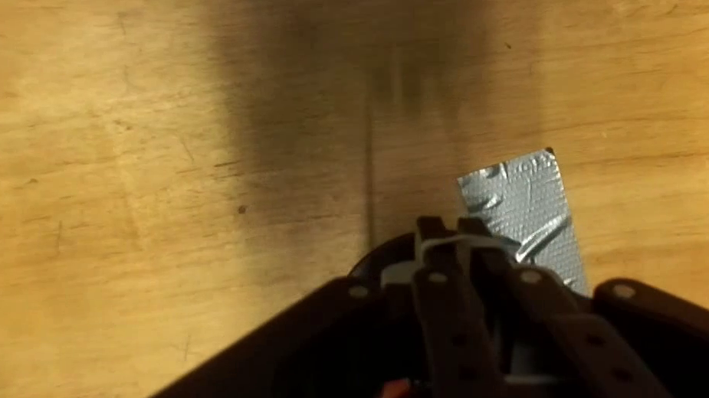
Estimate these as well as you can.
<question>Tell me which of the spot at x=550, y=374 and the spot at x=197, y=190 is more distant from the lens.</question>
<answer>The spot at x=197, y=190</answer>
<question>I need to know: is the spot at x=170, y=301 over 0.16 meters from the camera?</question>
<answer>Yes</answer>
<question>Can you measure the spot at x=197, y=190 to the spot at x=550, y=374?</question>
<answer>0.206 meters</answer>
